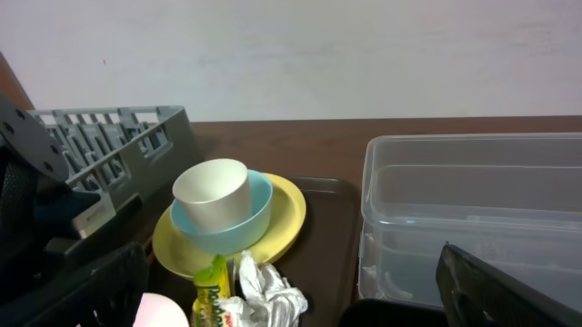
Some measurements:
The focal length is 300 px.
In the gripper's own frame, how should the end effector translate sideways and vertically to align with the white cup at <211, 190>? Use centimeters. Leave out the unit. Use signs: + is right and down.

-8.5, 9.0

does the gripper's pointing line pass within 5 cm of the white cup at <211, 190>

Nope

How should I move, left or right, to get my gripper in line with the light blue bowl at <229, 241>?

left

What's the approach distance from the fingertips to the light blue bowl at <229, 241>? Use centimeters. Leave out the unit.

17.1

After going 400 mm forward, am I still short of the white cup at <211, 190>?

Nope

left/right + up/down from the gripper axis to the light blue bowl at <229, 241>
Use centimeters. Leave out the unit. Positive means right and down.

-6.2, 12.9

